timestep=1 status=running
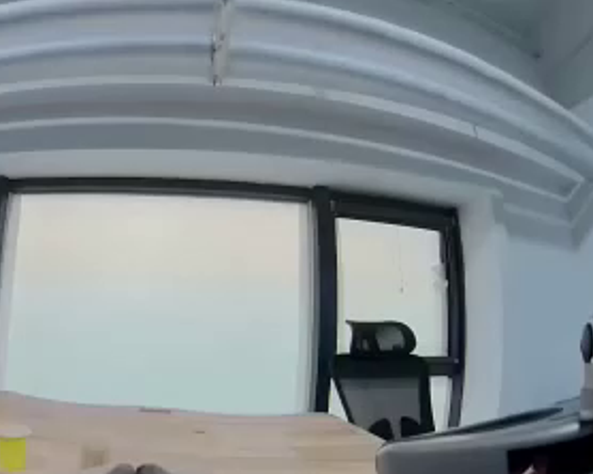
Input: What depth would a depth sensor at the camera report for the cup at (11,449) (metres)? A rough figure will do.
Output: Approx. 0.32 meters
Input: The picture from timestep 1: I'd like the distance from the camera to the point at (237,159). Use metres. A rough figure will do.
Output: Approx. 1.36 meters
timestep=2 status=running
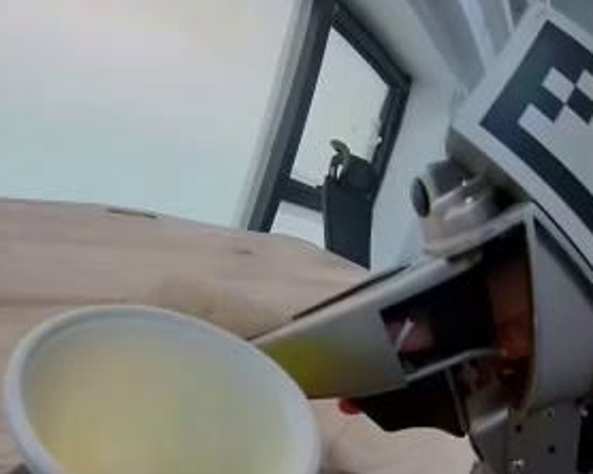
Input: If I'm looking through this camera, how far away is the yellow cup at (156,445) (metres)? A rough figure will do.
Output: Approx. 0.06 meters
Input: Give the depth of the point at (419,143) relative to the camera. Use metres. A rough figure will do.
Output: Approx. 1.94 meters
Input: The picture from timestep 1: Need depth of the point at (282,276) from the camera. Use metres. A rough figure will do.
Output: Approx. 1.58 meters
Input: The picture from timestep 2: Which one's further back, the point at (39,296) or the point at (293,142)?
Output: The point at (293,142)
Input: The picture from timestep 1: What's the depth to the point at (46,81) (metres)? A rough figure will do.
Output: Approx. 0.94 meters
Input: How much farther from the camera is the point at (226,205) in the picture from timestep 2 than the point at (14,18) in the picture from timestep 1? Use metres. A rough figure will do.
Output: 0.61 meters
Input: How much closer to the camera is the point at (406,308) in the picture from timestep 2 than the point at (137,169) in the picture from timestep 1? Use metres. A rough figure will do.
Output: 1.21 meters
